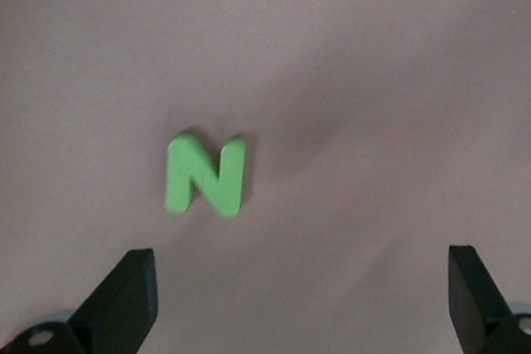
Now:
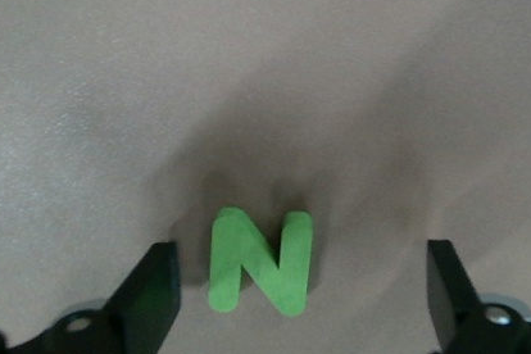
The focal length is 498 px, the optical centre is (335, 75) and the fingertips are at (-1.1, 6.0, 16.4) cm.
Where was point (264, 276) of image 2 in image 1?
[208, 186]
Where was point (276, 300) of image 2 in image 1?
[217, 204]
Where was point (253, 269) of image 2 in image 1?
[199, 181]
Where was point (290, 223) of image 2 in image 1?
[228, 149]
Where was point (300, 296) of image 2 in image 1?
[236, 201]
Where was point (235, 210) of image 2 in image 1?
[186, 137]
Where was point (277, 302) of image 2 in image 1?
[218, 205]
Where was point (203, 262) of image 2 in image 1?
[161, 176]
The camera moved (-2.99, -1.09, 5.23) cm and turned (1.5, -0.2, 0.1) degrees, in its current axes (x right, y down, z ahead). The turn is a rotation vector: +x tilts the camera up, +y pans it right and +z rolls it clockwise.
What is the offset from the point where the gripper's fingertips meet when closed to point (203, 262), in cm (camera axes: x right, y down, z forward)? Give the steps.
In image 1: (161, 176)
Lens distortion: small
Corrected for the turn = (161, 176) rotated by (-1.5, 0.2, -0.1) degrees = (162, 190)
Parallax in y = 190 - 262 = -72 px
Pixels from centre = 190 - 75 = 115 px
Depth = (focal length × move down - pixels from centre × move ahead) / parallax = (498 × (-1.09) - 115 × 5.23) / (-72) = (-542.82 - 601.45) / (-72) = -1144.27 / (-72) = 15.9 cm
Right of the camera = (x - centre x) × depth / focal length = (203 - 335) × 15.9 / 498 = -4.2 cm
Down from the camera = (y - centre y) × depth / focal length = (262 - 75) × 15.9 / 498 = 6.0 cm
Offset = (right, down, depth) - fingertips = (-4.2, 6.0, 15.9) - (-1.1, 6.0, 16.4) = (-3.1, 0.0, -0.5) cm
Is that point where the fingertips would close? maybe
